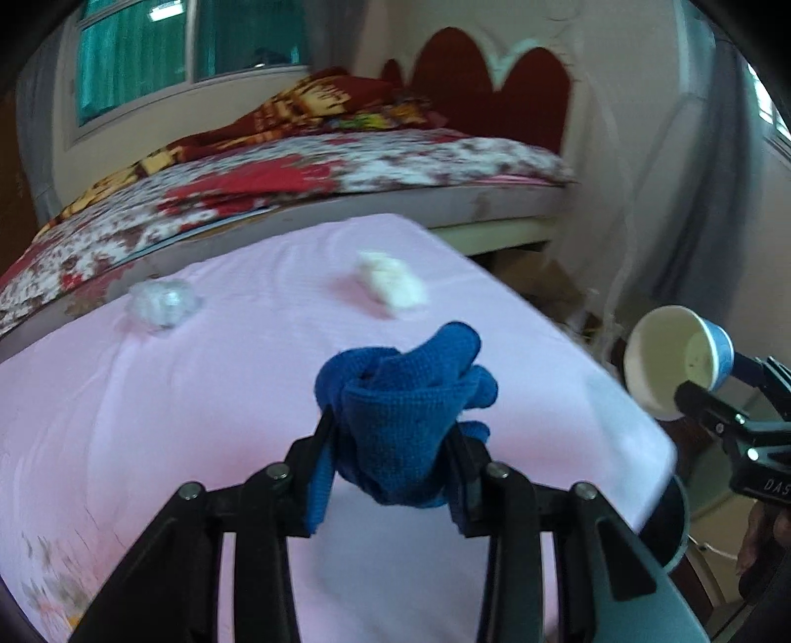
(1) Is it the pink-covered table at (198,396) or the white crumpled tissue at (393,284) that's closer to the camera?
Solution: the pink-covered table
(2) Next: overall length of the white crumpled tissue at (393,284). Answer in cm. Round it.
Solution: 8 cm
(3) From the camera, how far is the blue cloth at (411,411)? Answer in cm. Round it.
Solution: 8 cm
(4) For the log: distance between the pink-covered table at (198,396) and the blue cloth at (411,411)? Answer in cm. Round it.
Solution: 22 cm
